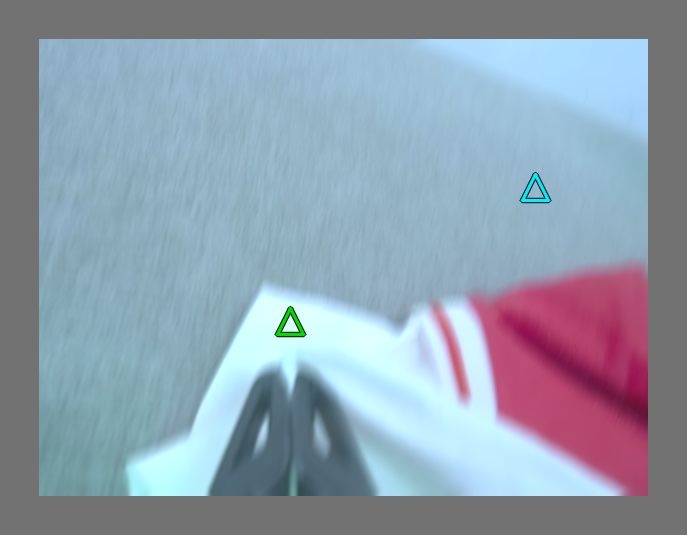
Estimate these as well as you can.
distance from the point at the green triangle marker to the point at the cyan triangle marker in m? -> About 0.152 m.
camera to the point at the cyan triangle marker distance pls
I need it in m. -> About 0.249 m.
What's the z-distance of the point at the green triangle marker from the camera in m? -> About 0.146 m.
